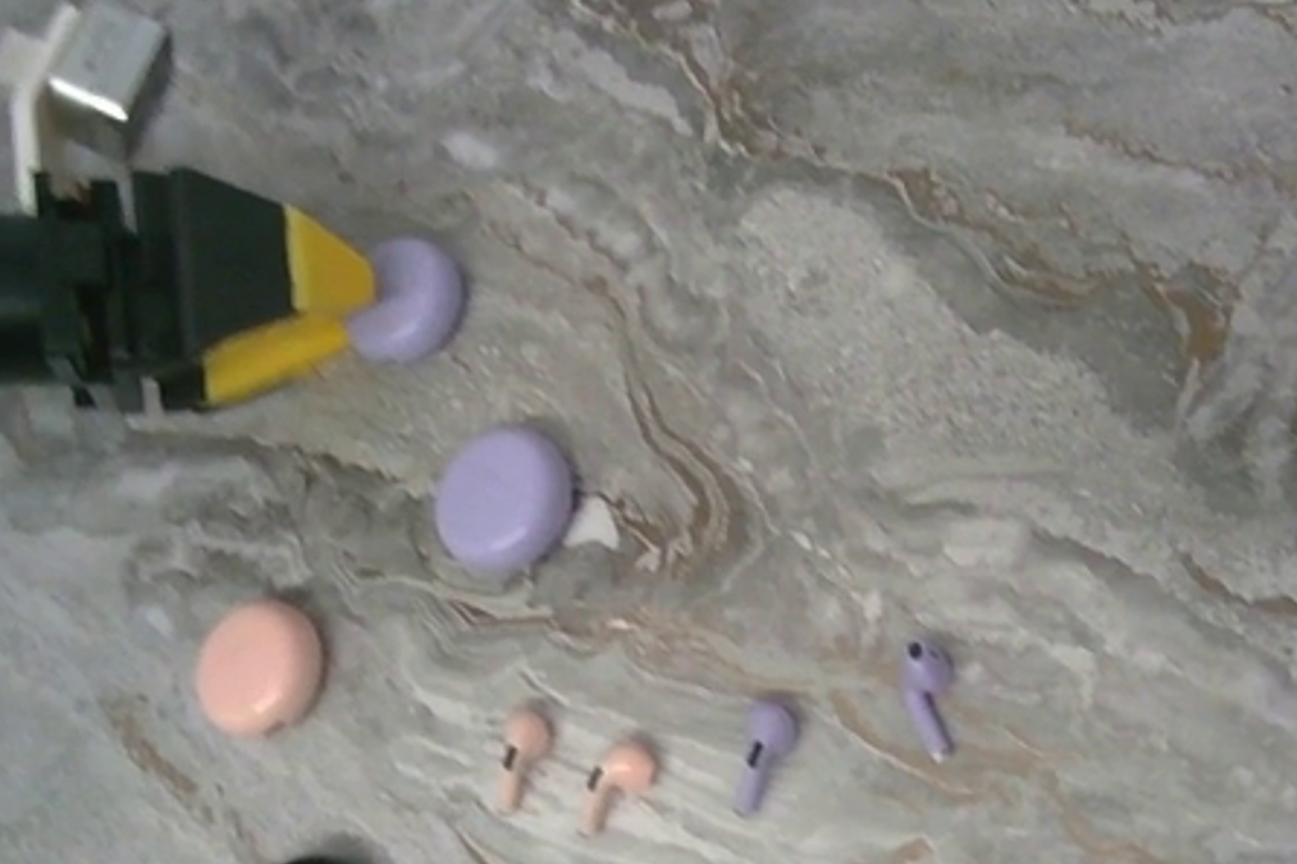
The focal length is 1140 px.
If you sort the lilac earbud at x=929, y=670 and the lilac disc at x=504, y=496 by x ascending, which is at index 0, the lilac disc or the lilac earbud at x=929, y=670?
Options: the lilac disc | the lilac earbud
the lilac disc
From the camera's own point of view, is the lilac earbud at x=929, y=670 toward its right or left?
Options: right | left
right
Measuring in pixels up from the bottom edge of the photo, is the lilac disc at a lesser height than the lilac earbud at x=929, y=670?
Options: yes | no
no
